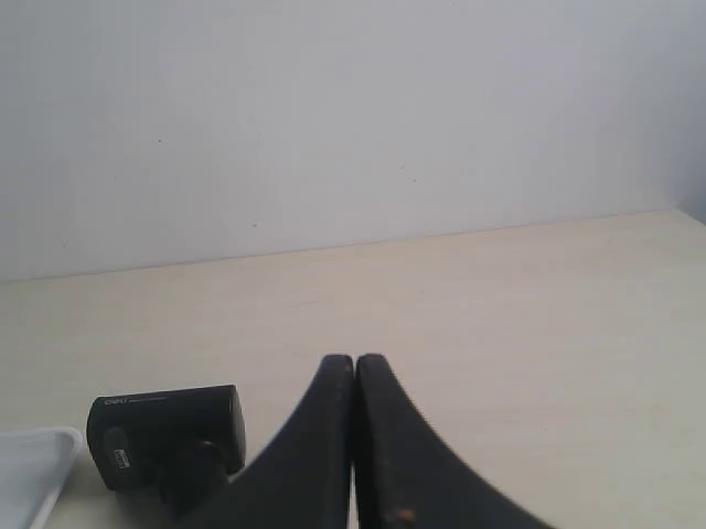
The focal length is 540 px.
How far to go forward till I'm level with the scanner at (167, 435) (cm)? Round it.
Approx. 19 cm.
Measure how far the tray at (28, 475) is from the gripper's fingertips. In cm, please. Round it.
Approx. 39 cm.
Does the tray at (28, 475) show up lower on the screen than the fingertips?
Yes.
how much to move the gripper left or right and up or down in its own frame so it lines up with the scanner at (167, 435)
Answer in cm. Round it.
Left 12 cm, then down 17 cm.
